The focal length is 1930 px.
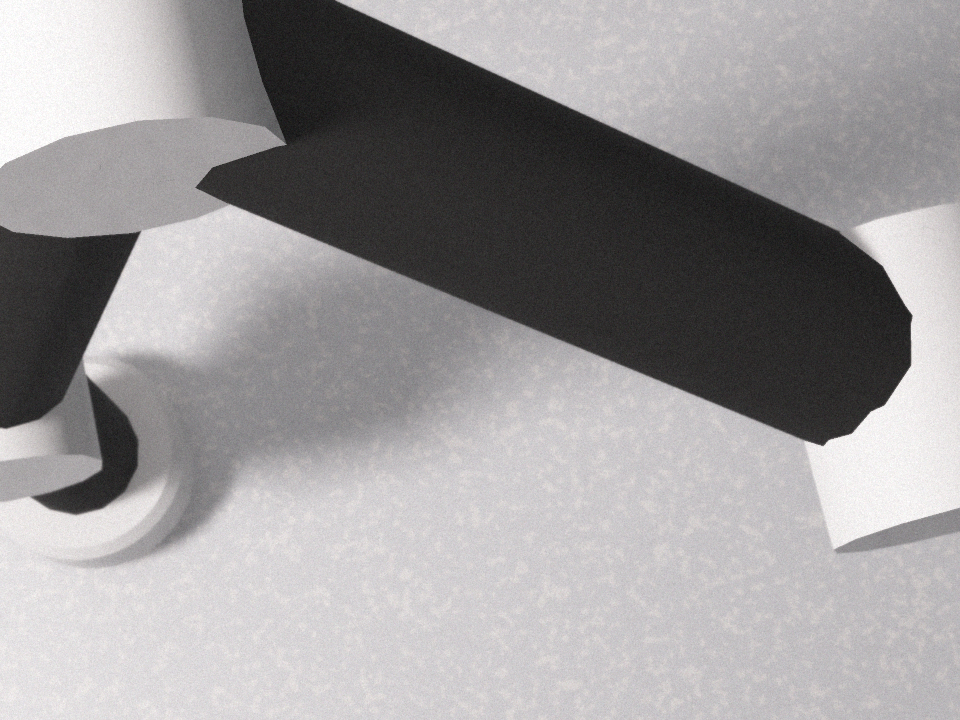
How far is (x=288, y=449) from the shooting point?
75.6 cm

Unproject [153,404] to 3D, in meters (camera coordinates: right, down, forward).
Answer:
(-0.123, 0.017, 0.726)

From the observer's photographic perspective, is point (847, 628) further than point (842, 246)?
Yes

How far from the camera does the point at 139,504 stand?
0.717 metres

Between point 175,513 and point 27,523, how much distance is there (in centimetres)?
5.6

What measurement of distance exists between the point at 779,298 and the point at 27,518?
398mm

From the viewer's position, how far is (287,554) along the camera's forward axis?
747mm

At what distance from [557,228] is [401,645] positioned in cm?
38.3

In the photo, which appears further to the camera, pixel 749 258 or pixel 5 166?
pixel 749 258

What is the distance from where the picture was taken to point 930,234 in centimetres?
41.6

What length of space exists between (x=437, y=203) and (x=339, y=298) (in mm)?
397

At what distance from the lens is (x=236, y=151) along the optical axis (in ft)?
1.192

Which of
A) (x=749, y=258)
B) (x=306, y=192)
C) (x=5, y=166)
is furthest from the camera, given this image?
(x=749, y=258)

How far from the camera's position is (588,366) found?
2.500 feet

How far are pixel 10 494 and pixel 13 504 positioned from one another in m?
0.112

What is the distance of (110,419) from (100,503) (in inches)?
1.95

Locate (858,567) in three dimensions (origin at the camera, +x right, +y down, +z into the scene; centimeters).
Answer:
(14.6, 8.0, 74.2)

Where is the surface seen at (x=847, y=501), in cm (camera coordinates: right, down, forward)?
(8.0, 3.1, 42.0)

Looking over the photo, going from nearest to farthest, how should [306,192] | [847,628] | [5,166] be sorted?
[5,166], [306,192], [847,628]

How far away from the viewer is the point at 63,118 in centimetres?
33.9

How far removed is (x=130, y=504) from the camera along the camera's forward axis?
71.7 cm

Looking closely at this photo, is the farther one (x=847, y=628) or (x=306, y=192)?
(x=847, y=628)

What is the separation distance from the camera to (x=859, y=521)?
41.7 cm
